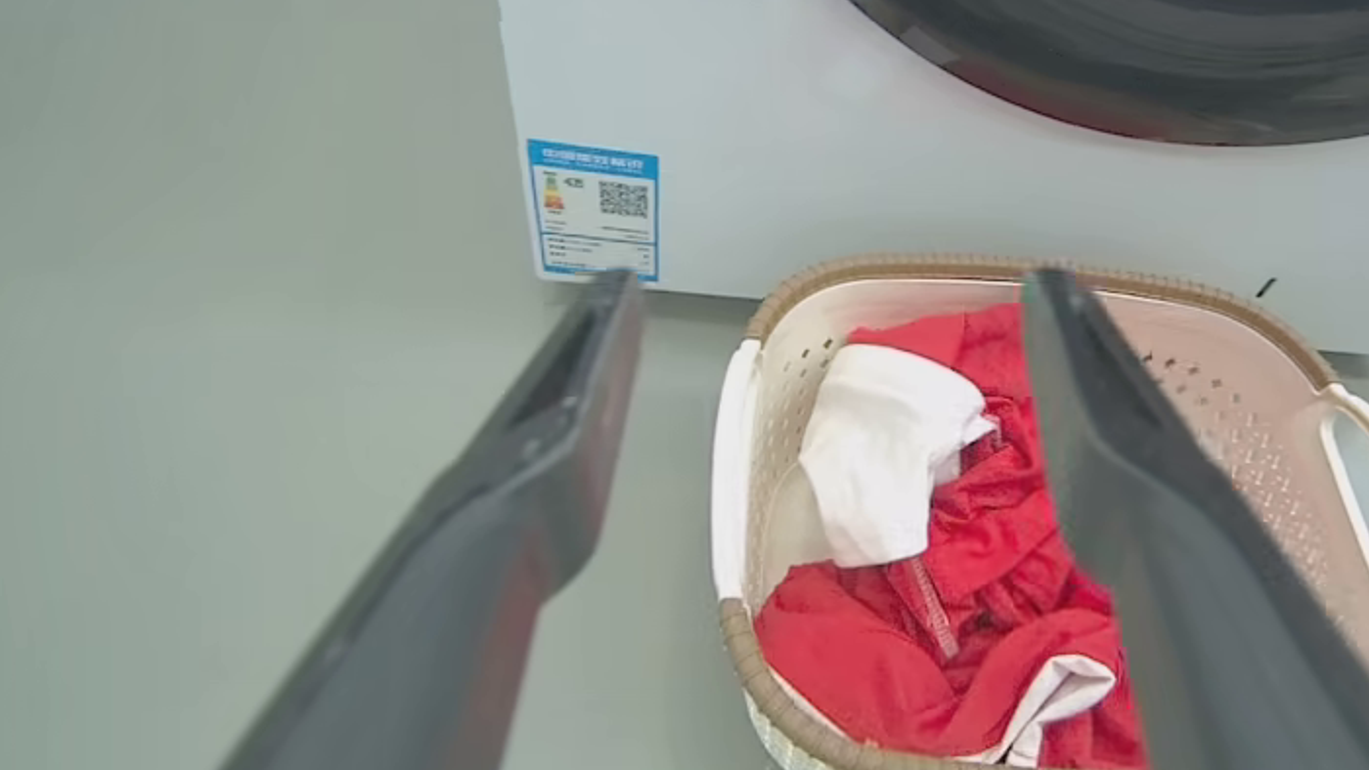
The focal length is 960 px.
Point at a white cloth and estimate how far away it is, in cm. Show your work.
Position in the image: (898, 417)
Endpoints: (827, 542), (930, 363)
Span in the image = sqrt((930 - 827)**2 + (542 - 363)**2) = 207 px
Physical span ~ 9.6 cm
Distance = focal length * physical span / span in the image = 960 * 9.6 / 207 = 44.5 cm
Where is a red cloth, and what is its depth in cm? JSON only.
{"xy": [908, 641], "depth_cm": 44.0}
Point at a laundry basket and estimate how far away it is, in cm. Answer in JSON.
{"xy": [1246, 378], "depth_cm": 50.6}
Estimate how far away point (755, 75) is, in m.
0.470
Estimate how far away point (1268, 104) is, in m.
0.439
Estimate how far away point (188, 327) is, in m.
0.568
